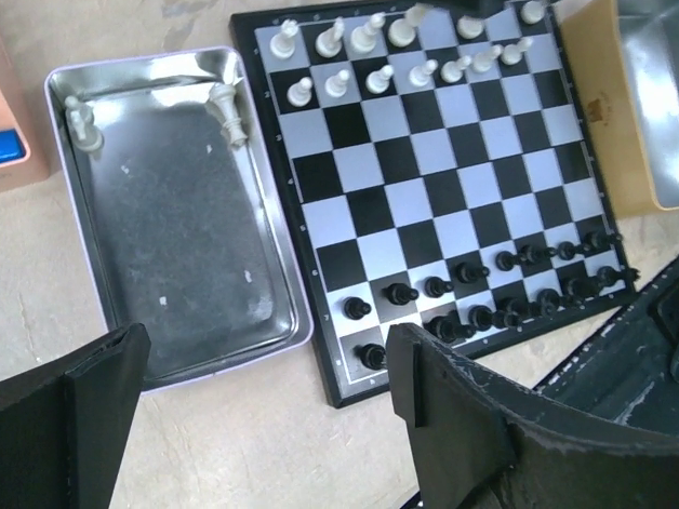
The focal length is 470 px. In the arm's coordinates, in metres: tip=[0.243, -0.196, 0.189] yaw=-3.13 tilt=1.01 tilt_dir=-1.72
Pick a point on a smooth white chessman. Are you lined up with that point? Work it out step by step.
Smooth white chessman: pixel (282, 39)
Going straight down, the gripper lands at: (224, 330)
Error right in the picture ~ 0.032 m
Error up in the picture ~ 0.198 m
Picture right, in the arm's axes = (cos(yaw), sin(yaw)) = (cos(-3.13), sin(-3.13)) = (-1.000, -0.012)
Picture up, in the arm's axes = (-sin(yaw), cos(yaw)) = (0.012, -1.000)
Move = error right * picture right + error up * picture up = 0.032 * (-1.000, -0.012) + 0.198 * (0.012, -1.000) = (-0.030, -0.198) m
Target = tip + move = (0.243, -0.196) + (-0.030, -0.198) = (0.213, -0.394) m
Distance to move = sqrt((-0.030)**2 + (-0.198)**2) = 0.200 m
Lined up (within 0.02 m)? 0.200 >= 0.02, so no
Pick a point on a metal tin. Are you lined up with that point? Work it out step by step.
Metal tin: pixel (174, 195)
Going straight down, the gripper lands at: (224, 330)
Error right in the picture ~ -0.036 m
Error up in the picture ~ 0.090 m
Picture right, in the arm's axes = (cos(yaw), sin(yaw)) = (cos(-3.13), sin(-3.13)) = (-1.000, -0.012)
Picture up, in the arm's axes = (-sin(yaw), cos(yaw)) = (0.012, -1.000)
Move = error right * picture right + error up * picture up = -0.036 * (-1.000, -0.012) + 0.090 * (0.012, -1.000) = (0.037, -0.090) m
Target = tip + move = (0.243, -0.196) + (0.037, -0.090) = (0.280, -0.286) m
Distance to move = sqrt(0.037**2 + (-0.090)**2) = 0.097 m
Lined up (within 0.02 m)? 0.097 >= 0.02, so no
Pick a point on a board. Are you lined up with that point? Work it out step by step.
Board: pixel (438, 174)
Going straight down, the gripper lands at: (224, 330)
Error right in the picture ~ 0.155 m
Error up in the picture ~ 0.115 m
Picture right, in the arm's axes = (cos(yaw), sin(yaw)) = (cos(-3.13), sin(-3.13)) = (-1.000, -0.012)
Picture up, in the arm's axes = (-sin(yaw), cos(yaw)) = (0.012, -1.000)
Move = error right * picture right + error up * picture up = 0.155 * (-1.000, -0.012) + 0.115 * (0.012, -1.000) = (-0.154, -0.117) m
Target = tip + move = (0.243, -0.196) + (-0.154, -0.117) = (0.089, -0.313) m
Distance to move = sqrt((-0.154)**2 + (-0.117)**2) = 0.193 m
Lined up (within 0.02 m)? 0.193 >= 0.02, so no
